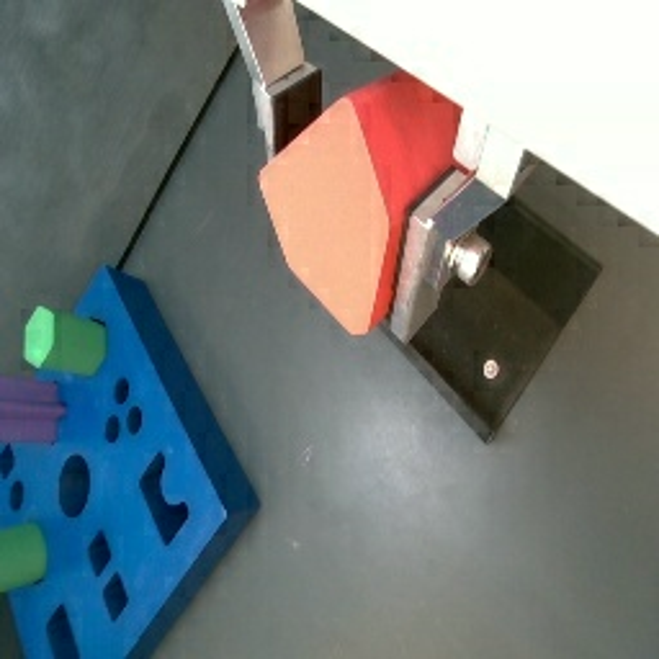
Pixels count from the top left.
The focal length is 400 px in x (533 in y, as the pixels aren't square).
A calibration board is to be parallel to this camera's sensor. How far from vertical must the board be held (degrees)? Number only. 66
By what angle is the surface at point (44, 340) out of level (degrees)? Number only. 1
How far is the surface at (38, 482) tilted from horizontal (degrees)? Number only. 1
